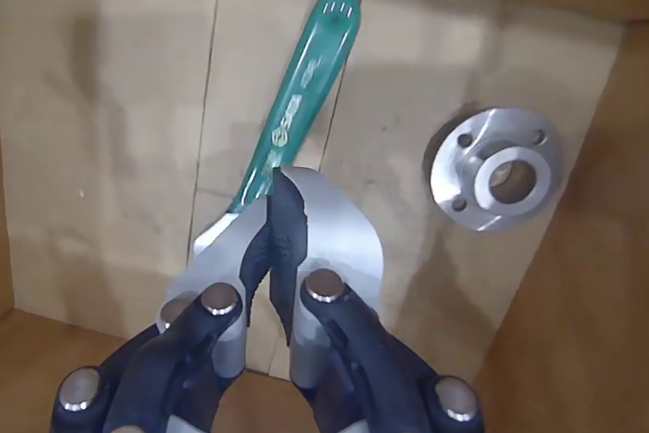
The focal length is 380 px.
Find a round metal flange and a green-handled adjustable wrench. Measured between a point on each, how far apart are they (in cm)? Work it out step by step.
Round metal flange: pixel (492, 196), depth: about 15.6 cm
Green-handled adjustable wrench: pixel (324, 46), depth: about 16.1 cm
Difference in the image plane: about 9.5 cm
Depth difference = 16.1 - 15.6 = 0.5 cm
Total distance = sqrt(difference in the image plane^2 + depth difference^2) = sqrt(9.5^2 + 0.5^2) = 9.5 cm
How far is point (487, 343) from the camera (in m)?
0.200
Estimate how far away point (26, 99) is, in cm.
19.5
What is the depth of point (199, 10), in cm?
16.9
